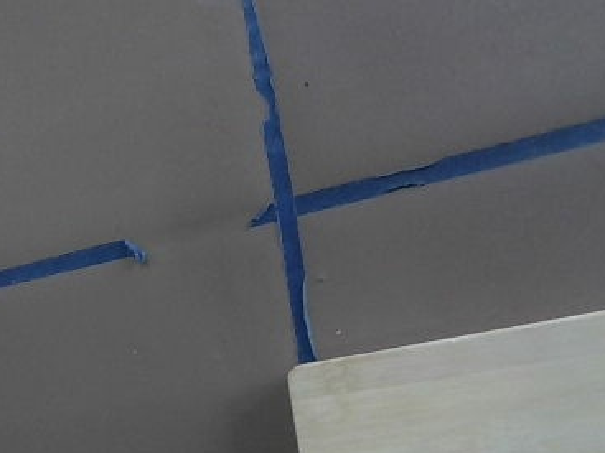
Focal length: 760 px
estimated depth of the point at (x=48, y=198):
41.9 centimetres.
estimated depth of the point at (x=96, y=325):
39.8 centimetres.
estimated depth of the point at (x=14, y=353):
41.2 centimetres.
estimated depth of the point at (x=315, y=440):
33.7 centimetres.
estimated depth of the point at (x=543, y=394):
31.3 centimetres.
estimated depth of the point at (x=389, y=292):
35.3 centimetres.
the point at (x=114, y=374) depth value:
39.1 centimetres.
spatial distance the point at (x=14, y=353) to the point at (x=96, y=325):
5.6 centimetres.
